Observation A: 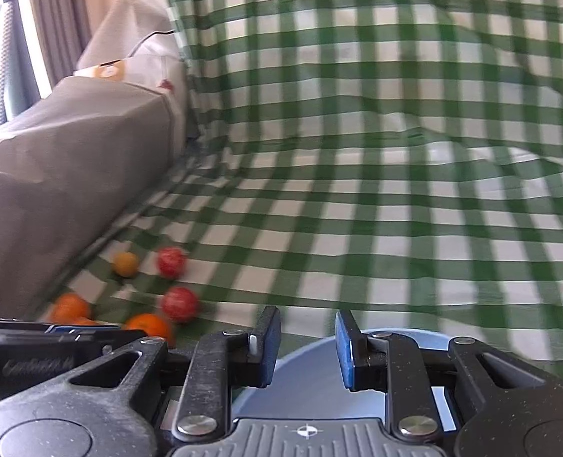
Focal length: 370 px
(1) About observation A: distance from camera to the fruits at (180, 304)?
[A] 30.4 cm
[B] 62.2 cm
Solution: A
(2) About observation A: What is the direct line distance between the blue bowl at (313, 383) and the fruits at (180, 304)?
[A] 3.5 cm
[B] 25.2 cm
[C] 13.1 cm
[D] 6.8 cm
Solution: C
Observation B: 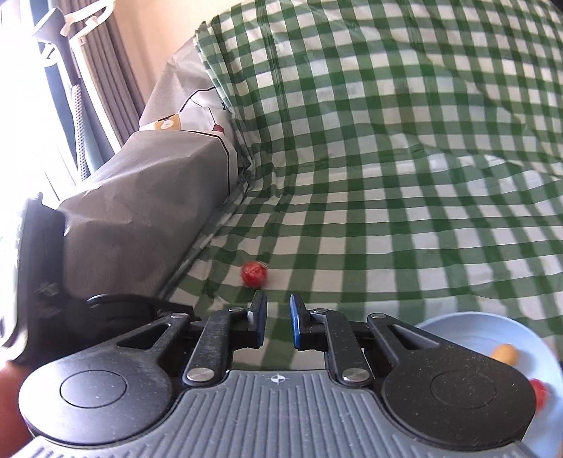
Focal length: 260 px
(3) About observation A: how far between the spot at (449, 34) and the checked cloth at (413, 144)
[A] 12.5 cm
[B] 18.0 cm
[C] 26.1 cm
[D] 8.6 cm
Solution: B
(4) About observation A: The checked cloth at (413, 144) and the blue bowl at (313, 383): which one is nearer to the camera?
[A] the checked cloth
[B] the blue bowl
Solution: B
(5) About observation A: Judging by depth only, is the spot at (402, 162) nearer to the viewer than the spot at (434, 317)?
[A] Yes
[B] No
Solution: B
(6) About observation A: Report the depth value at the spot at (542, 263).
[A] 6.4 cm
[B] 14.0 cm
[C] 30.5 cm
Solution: C
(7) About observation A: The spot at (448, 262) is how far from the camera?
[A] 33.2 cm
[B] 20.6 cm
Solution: A
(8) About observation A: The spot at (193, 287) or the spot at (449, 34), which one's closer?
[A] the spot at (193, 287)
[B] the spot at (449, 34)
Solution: A
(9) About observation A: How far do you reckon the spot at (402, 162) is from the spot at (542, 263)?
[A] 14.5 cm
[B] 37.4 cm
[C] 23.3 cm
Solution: C
